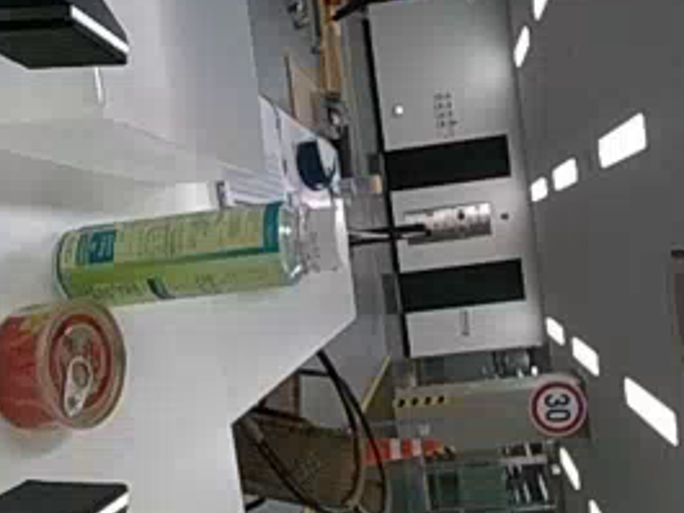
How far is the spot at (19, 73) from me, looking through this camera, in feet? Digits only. 1.0
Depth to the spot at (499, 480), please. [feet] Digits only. 24.3
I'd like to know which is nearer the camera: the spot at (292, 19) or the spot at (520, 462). spot at (292, 19)
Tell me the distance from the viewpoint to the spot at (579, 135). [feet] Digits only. 17.3
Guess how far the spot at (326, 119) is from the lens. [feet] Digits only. 15.8
